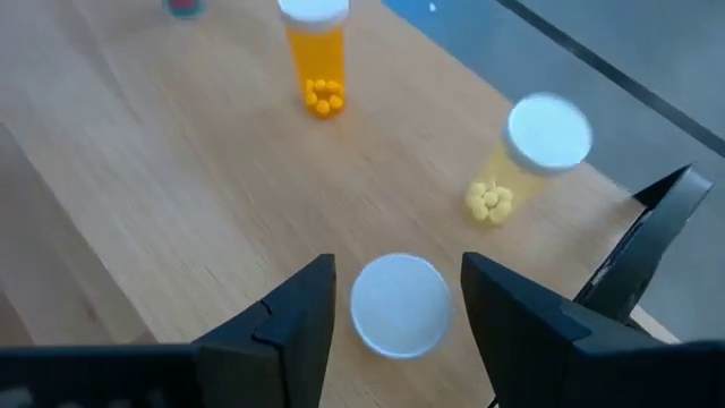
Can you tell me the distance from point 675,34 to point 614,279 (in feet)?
6.784

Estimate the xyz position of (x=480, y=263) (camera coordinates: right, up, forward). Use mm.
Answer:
(29, -15, 97)

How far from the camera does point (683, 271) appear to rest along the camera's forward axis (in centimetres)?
105.7

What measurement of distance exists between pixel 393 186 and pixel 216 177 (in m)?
0.083

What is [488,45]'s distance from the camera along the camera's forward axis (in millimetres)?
1530

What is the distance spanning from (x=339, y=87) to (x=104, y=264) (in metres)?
0.128

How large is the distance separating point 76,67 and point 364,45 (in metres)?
0.154

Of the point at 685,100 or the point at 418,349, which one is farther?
the point at 685,100

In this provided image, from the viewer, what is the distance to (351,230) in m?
0.164

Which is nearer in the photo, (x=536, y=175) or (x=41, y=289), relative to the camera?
(x=536, y=175)

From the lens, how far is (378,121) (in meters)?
0.185

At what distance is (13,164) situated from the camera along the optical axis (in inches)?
12.90

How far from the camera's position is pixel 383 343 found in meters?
0.090

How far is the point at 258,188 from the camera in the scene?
0.170 meters

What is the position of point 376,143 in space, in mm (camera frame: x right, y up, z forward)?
(3, 30, 181)

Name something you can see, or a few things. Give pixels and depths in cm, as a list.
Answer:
- yellow bottle [530, 153]: 11.1 cm
- orange bottle [314, 57]: 15.0 cm

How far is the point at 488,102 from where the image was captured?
19.2 centimetres

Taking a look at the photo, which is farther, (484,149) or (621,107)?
(621,107)
